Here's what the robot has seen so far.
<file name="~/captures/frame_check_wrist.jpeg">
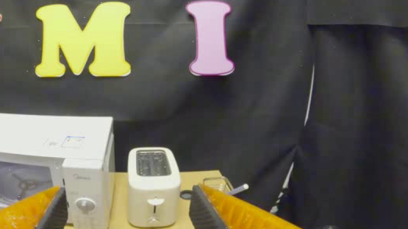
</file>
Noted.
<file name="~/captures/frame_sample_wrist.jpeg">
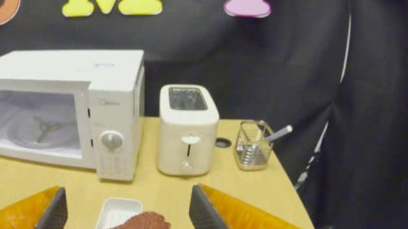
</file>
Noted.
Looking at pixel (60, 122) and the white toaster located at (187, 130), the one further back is pixel (60, 122).
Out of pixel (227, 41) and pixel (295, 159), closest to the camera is pixel (227, 41).
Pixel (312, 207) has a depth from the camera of 1093 mm.
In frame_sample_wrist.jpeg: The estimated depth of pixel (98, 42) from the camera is 778 mm.
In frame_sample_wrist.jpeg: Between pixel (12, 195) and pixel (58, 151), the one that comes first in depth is pixel (12, 195).
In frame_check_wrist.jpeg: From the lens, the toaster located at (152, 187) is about 529 mm away.
